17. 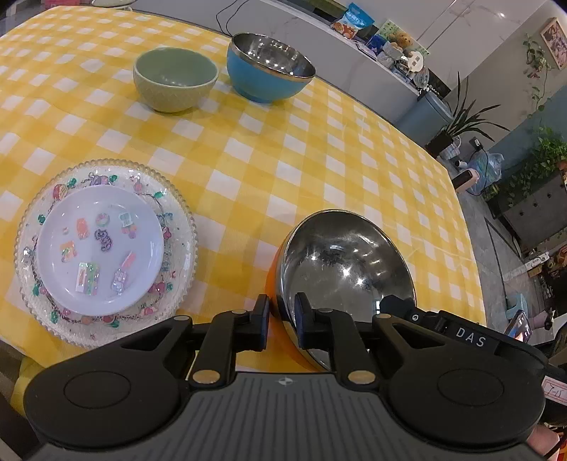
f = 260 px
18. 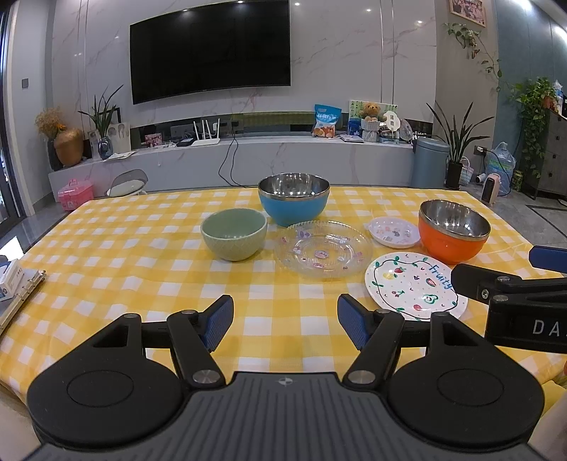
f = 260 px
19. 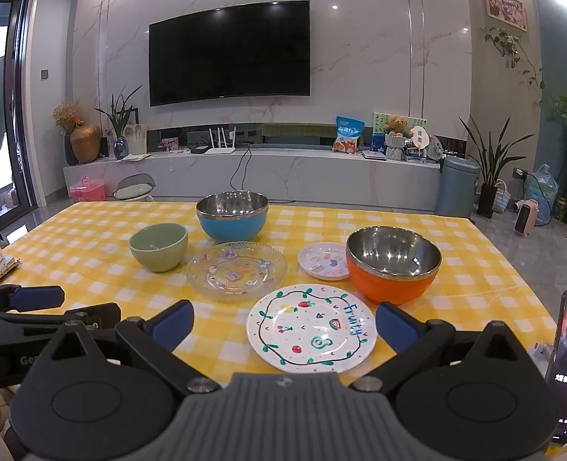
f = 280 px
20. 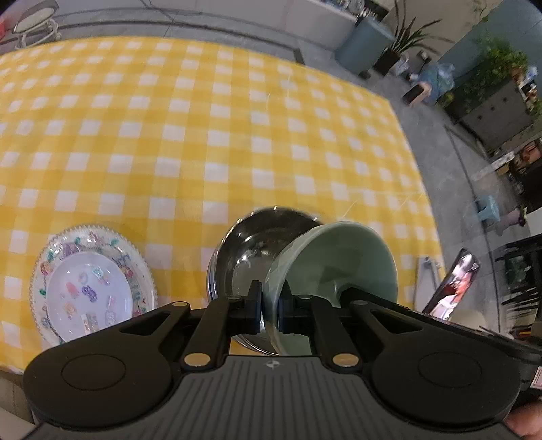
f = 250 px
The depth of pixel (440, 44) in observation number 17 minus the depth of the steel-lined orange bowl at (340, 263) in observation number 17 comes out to 99.3 centimeters.
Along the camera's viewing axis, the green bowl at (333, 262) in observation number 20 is 15.9 centimeters out.
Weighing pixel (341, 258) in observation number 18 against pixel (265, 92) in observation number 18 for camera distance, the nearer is pixel (341, 258) in observation number 18.
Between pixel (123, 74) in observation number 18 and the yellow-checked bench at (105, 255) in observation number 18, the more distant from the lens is pixel (123, 74) in observation number 18.
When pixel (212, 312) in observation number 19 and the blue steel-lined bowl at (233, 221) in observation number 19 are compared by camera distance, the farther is the blue steel-lined bowl at (233, 221) in observation number 19.
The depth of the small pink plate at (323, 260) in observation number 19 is 42.7 centimeters.
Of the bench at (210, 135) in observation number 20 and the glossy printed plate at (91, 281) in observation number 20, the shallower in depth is the glossy printed plate.
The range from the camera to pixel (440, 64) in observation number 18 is 146.0 centimeters.
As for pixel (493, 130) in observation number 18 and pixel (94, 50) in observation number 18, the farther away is pixel (493, 130) in observation number 18.
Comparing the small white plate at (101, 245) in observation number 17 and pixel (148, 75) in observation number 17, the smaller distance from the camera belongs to the small white plate at (101, 245) in observation number 17.
